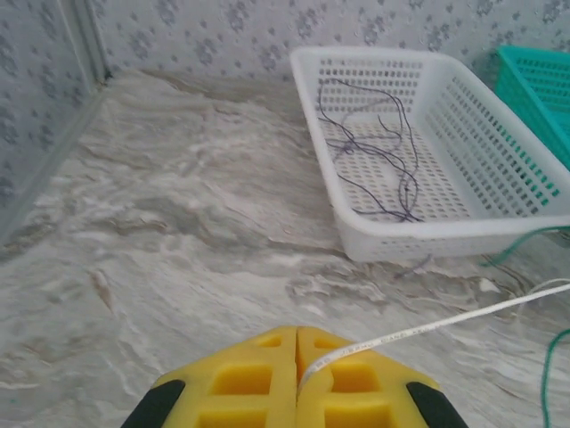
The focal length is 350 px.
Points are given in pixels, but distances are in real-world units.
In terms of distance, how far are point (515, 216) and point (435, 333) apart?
6.91 inches

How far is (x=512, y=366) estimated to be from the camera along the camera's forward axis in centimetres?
32.8

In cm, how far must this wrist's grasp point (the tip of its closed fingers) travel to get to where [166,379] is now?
3.7

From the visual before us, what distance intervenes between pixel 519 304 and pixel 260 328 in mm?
281

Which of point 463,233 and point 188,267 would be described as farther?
point 188,267

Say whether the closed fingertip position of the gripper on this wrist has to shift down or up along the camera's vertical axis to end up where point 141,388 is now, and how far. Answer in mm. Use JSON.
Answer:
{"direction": "down", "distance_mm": 108}

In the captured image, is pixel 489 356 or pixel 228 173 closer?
pixel 489 356

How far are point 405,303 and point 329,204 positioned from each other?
15.1 centimetres

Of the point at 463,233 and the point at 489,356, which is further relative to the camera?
the point at 489,356

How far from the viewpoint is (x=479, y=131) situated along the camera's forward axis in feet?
1.530

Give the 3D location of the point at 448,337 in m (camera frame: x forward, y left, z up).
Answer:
(0.341, -0.156, -0.121)

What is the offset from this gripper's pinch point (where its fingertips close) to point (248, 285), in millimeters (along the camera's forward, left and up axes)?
(265, 43, -38)

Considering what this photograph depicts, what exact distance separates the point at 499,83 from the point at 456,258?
0.348 m

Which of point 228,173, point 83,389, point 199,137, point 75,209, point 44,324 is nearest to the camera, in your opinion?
point 83,389

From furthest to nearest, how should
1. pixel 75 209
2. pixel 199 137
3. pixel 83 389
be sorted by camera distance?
pixel 199 137 → pixel 75 209 → pixel 83 389

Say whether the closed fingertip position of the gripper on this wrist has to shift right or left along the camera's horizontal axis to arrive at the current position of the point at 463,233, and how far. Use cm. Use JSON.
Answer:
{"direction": "right", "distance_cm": 14.6}

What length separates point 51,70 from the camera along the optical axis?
0.526m

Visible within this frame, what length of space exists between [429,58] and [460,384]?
1.489 ft

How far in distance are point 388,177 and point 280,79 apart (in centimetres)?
31.3

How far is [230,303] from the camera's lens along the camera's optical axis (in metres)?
0.343

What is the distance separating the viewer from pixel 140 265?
1.184 ft

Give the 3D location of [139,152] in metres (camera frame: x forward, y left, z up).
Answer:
(0.477, 0.206, 0.086)

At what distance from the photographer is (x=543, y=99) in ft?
2.064

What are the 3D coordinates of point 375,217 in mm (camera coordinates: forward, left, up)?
(429, -106, -3)

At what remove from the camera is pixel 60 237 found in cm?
37.3

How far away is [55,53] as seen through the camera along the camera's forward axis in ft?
1.749

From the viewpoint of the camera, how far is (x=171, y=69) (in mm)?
647
